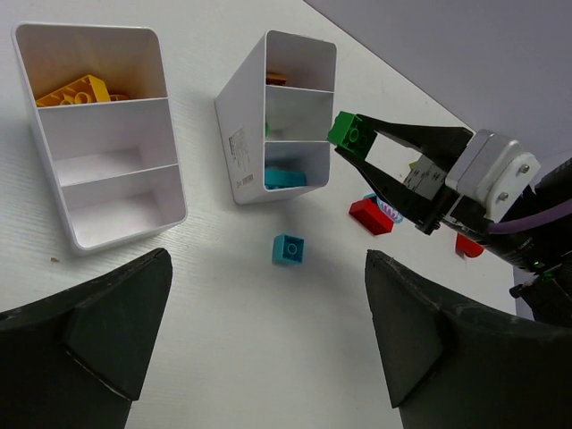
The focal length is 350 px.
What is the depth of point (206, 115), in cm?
43.2
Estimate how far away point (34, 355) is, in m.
0.068
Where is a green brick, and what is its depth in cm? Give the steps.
Position in the image: (350, 133)
Edge pixels: (345, 148), (361, 118)
Size in the image = sqrt((361 - 345)^2 + (148 - 118)^2) = 34 px
Real size ≈ 3.2 cm
Distance from the camera = focal length * real size / size in the image = 350 * 3.2 / 34 = 32.9 cm
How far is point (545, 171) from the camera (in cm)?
84.5
